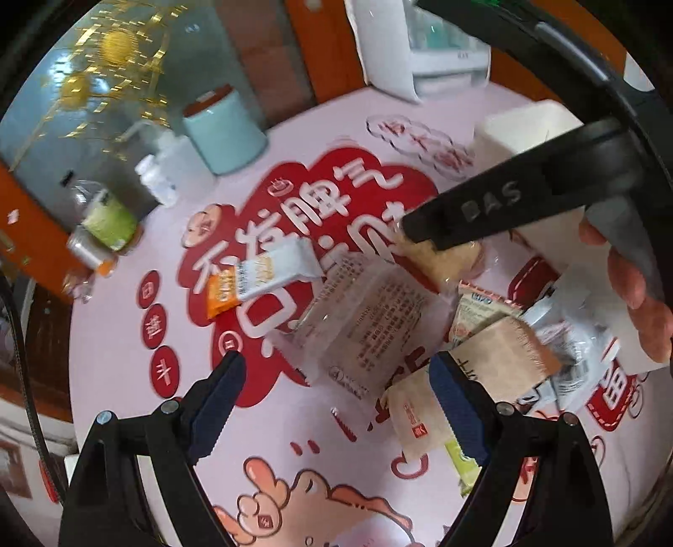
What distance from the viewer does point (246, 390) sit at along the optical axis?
8.35 inches

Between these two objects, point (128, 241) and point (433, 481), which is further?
point (128, 241)

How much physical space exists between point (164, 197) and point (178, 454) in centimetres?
44.9

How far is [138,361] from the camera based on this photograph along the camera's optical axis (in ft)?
0.825

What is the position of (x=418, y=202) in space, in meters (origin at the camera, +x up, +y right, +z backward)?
(0.092, 0.094, -0.269)

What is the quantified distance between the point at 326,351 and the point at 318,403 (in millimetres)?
57

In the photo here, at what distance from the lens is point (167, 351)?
0.816 ft

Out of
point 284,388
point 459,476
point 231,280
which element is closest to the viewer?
point 459,476

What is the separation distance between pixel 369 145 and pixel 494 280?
0.844ft

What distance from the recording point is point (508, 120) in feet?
0.667

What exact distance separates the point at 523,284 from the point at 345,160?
0.271 metres

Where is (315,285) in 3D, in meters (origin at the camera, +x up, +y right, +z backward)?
(0.000, -0.018, -0.248)

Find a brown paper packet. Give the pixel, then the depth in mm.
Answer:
[496, 358], 149 mm

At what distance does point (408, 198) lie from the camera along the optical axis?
0.275m

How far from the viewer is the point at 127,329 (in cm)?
28.0

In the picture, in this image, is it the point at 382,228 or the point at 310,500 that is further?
the point at 382,228

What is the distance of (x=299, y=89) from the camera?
0.431 m

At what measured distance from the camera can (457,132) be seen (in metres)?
0.322
